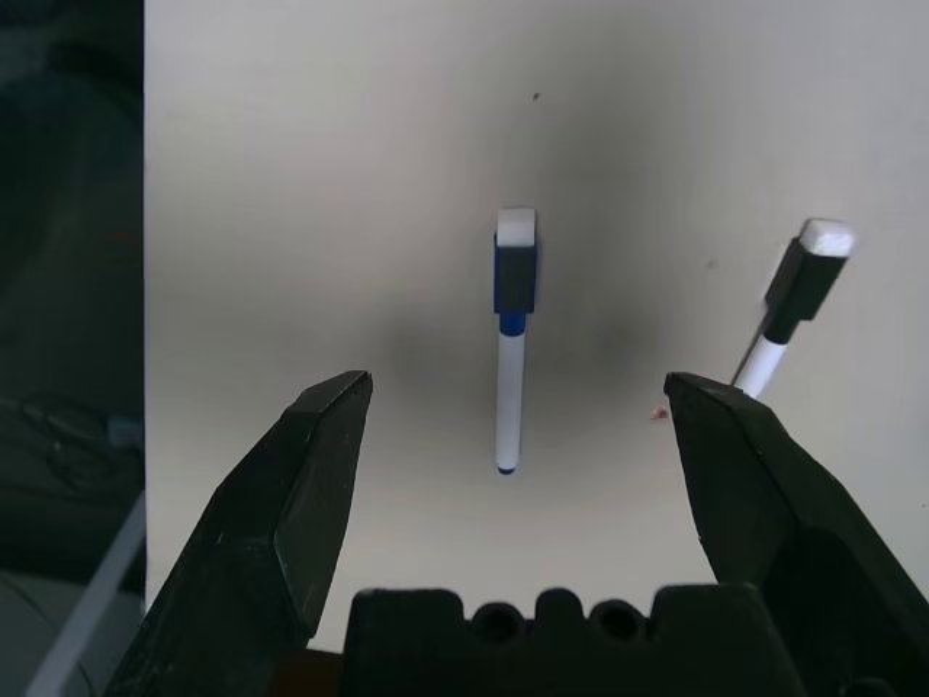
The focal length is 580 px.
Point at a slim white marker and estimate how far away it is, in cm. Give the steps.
Location: (815, 257)
Edges: (767, 293), (812, 319)
Apparent span = sqrt((812 - 767)**2 + (319 - 293)**2) = 52 px
Real span ~ 1.6 cm
Depth = focal length * real span / apparent span = 580 * 1.6 / 52 = 17.8 cm
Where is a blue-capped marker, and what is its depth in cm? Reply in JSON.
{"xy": [514, 240], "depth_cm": 16.7}
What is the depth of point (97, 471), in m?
1.425
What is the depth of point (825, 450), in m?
0.216
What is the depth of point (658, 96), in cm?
14.3
